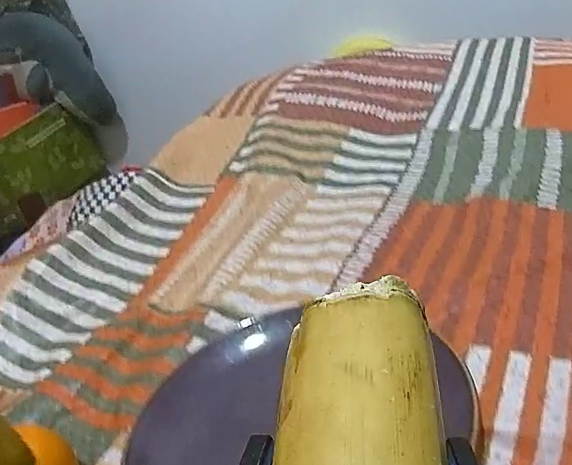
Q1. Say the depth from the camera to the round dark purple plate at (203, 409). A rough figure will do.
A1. 29 centimeters

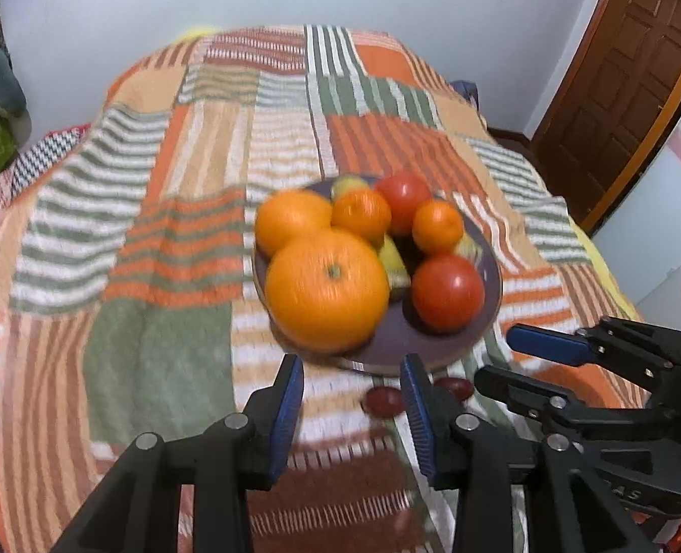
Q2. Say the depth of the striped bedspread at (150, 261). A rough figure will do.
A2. 21 centimeters

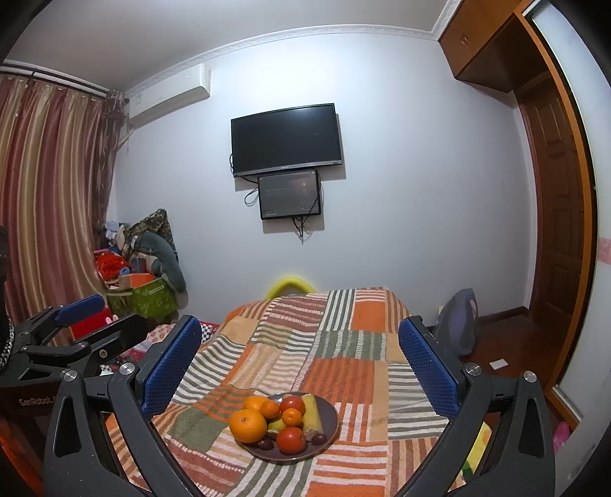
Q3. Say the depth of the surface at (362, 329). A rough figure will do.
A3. 70 centimeters

